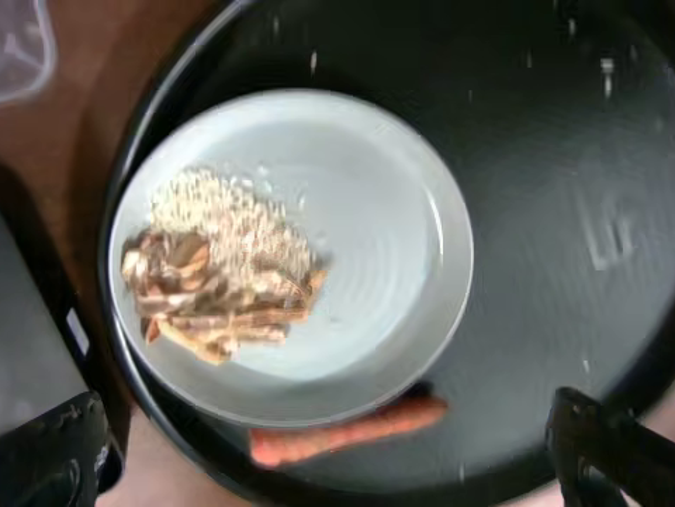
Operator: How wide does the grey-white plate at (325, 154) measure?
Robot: 18.7 cm
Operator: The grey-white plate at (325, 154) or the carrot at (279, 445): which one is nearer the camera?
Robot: The grey-white plate
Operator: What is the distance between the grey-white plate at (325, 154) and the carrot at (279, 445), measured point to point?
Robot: 17.2 cm
